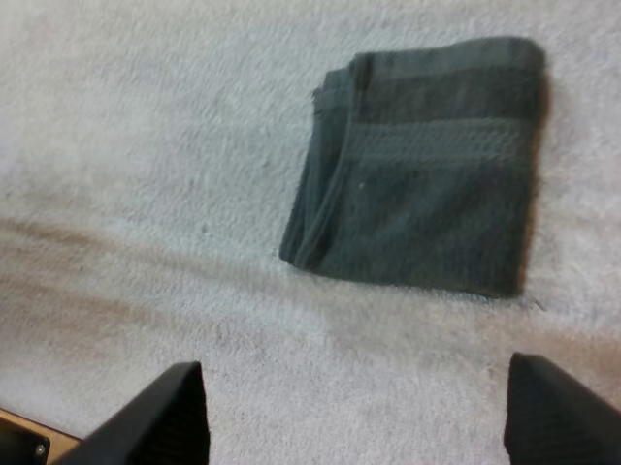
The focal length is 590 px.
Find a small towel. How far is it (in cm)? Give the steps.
Position in the image: (412, 198)
Endpoints: (397, 284), (428, 50)
Size in the image = sqrt((428 - 397)^2 + (284 - 50)^2) = 236 px
Physical size ≈ 17.0 cm
Distance = focal length * physical size / size in the image = 590 * 17.0 / 236 = 42.5 cm
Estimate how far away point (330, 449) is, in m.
0.39
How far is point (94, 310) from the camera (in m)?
0.51
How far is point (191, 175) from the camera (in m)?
0.50
